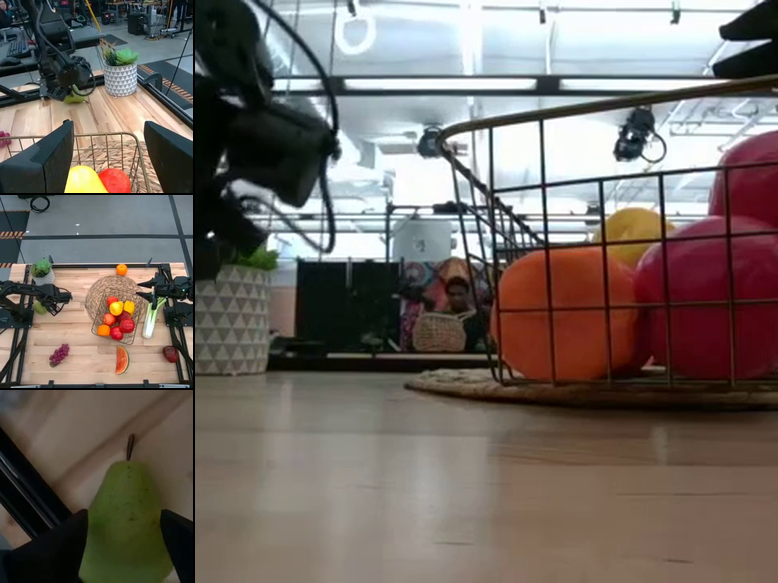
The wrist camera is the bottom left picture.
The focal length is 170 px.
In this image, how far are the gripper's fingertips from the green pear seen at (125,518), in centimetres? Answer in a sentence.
The green pear seen at (125,518) is located 0.1 centimetres from the end effector's fingertips.

